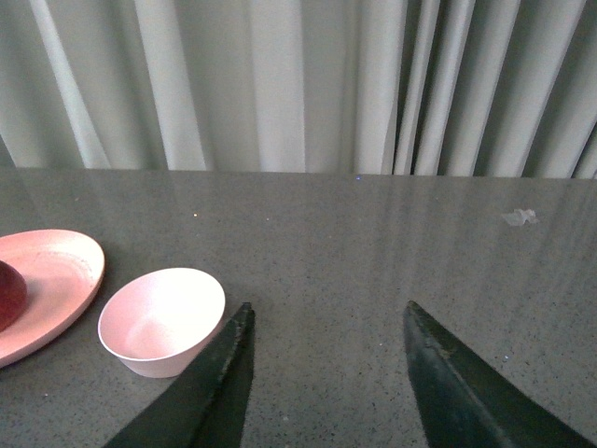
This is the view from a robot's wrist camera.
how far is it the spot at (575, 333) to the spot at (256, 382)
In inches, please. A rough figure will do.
13in

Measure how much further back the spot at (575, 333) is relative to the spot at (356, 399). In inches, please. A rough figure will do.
2in

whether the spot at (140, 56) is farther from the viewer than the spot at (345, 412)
yes

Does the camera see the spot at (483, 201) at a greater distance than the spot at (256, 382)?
yes

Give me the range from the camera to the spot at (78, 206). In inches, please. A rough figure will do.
24in

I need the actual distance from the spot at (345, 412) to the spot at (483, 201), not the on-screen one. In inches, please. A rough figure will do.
18in

